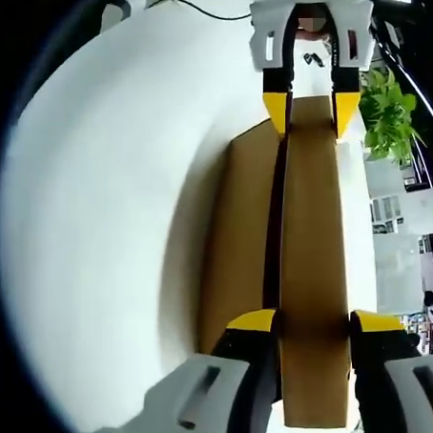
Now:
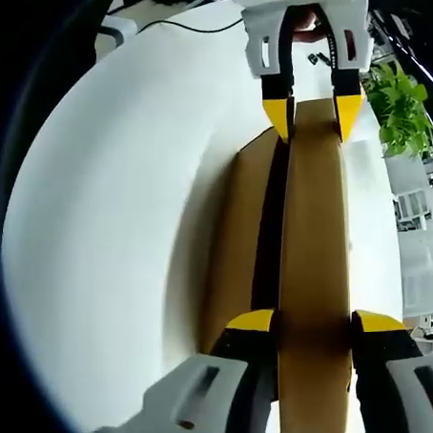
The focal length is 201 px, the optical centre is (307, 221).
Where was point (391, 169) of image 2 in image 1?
[368, 173]
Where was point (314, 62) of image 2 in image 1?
[308, 61]
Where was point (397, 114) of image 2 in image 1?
[384, 121]
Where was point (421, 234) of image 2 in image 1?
[392, 237]
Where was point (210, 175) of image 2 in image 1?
[204, 164]
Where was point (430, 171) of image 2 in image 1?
[405, 177]
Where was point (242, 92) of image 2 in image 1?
[241, 83]
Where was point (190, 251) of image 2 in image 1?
[184, 242]
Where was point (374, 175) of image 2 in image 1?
[353, 178]
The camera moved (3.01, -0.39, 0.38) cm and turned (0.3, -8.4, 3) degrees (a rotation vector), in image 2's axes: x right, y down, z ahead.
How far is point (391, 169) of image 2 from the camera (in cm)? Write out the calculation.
In image 1: (368, 173)
Lens distortion: too large to triangulate
Depth by eye ≈ 169.1 cm
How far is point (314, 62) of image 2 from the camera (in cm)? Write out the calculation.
In image 1: (308, 61)
Lens distortion: too large to triangulate
Depth by eye ≈ 60.1 cm
